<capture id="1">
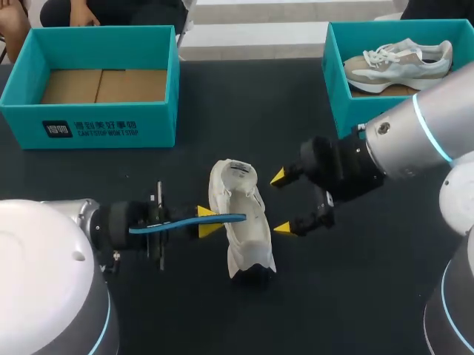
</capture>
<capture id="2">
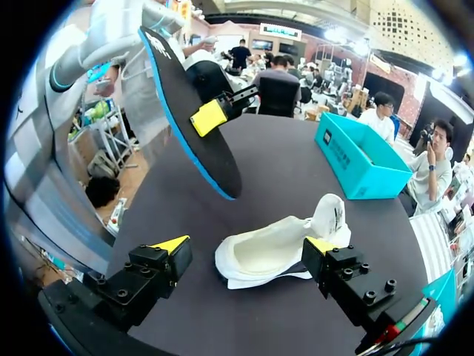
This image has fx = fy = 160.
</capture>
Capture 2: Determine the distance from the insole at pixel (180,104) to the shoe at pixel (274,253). 0.8 ft
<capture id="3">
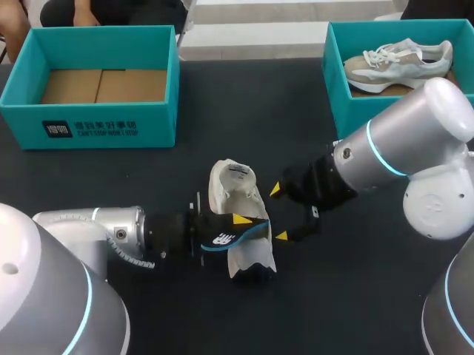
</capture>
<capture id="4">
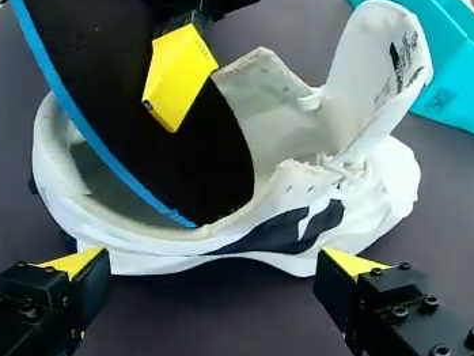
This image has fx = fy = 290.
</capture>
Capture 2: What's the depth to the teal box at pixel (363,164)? 1.1 ft
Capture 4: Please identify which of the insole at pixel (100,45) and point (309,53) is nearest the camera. The insole at pixel (100,45)
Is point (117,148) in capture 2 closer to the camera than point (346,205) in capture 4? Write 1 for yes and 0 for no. 0
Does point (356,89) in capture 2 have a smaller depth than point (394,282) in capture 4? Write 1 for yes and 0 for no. 0
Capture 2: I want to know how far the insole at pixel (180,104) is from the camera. 0.4 ft
